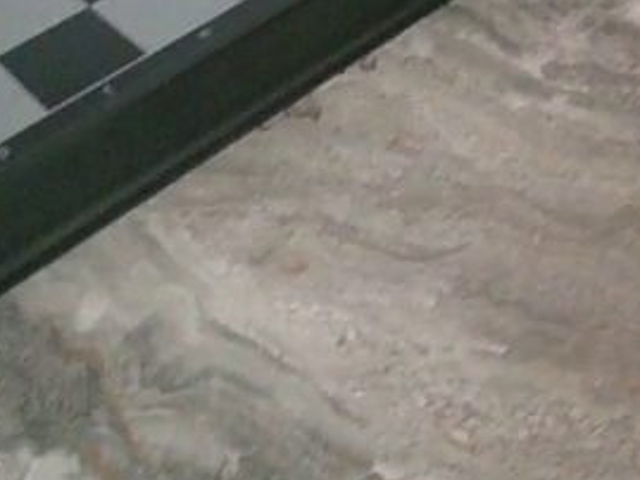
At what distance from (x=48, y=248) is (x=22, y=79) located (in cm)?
5.8

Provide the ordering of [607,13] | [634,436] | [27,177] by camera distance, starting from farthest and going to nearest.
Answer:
[607,13]
[27,177]
[634,436]

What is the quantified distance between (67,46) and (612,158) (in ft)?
0.629

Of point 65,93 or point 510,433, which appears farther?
point 65,93

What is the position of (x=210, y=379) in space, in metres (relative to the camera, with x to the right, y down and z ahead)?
(-0.032, 0.040, 0.279)

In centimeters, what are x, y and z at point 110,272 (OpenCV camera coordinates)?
(-6.9, 1.0, 30.8)

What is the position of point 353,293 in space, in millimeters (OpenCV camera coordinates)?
(10, 16, 293)

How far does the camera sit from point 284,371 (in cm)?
27.7

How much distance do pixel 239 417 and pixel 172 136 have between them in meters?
0.106

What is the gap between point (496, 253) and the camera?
0.974 feet

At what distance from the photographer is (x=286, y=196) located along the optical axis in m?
0.321

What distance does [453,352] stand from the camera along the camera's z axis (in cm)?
27.6

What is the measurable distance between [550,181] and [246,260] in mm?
105

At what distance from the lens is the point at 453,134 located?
0.332 m

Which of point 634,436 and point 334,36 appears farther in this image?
point 334,36

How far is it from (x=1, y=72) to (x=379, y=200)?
13.7 cm

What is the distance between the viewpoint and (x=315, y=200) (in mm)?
319

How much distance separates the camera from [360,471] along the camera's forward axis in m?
0.256

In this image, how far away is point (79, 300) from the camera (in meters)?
0.302

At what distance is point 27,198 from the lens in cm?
29.8

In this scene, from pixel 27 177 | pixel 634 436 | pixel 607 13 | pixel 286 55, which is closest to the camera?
pixel 634 436

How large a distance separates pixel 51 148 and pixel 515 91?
16.7 cm
